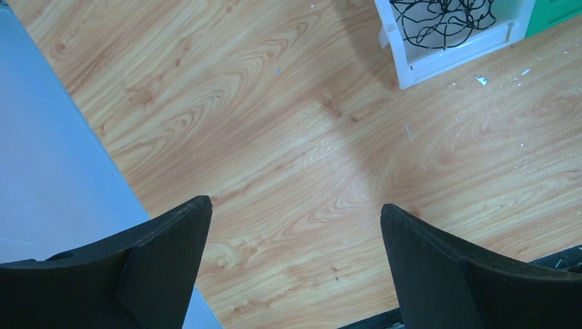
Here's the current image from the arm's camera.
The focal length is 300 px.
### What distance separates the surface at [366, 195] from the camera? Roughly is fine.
~15 inches

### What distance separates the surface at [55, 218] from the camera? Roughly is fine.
~15 inches

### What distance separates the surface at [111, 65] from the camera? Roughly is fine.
~16 inches

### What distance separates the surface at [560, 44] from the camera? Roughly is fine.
~12 inches

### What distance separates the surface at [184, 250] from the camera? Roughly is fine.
~5 inches

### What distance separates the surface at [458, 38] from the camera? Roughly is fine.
~11 inches

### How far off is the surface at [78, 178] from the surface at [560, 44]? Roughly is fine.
~24 inches

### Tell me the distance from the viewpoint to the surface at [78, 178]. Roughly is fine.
~17 inches

